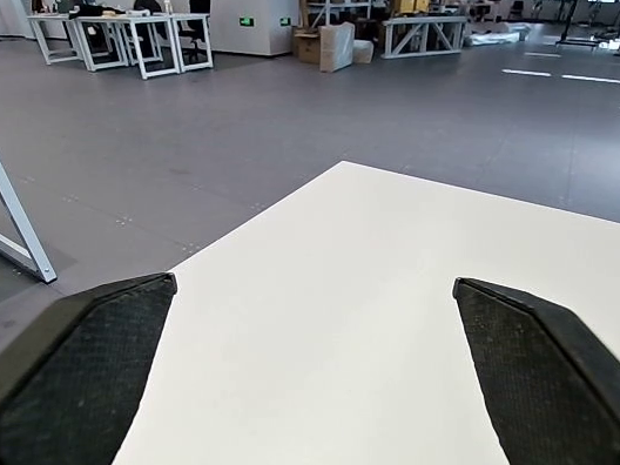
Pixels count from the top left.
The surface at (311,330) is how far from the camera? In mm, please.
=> It's 297mm away.
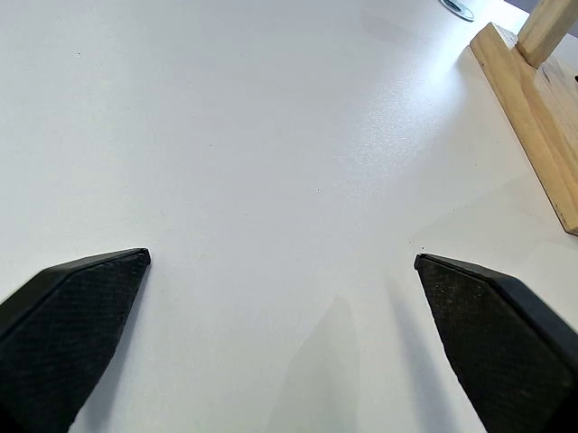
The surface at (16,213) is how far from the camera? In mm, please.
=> It's 94mm away.
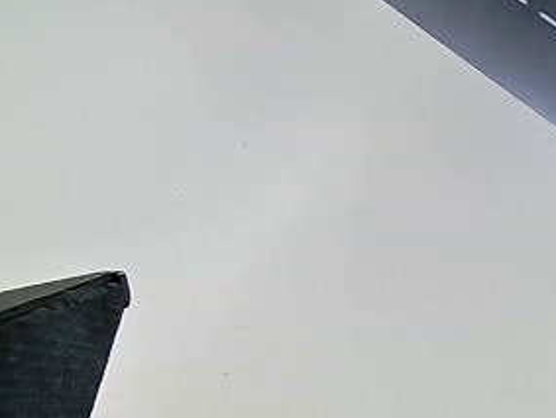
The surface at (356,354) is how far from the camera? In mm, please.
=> It's 187mm away.
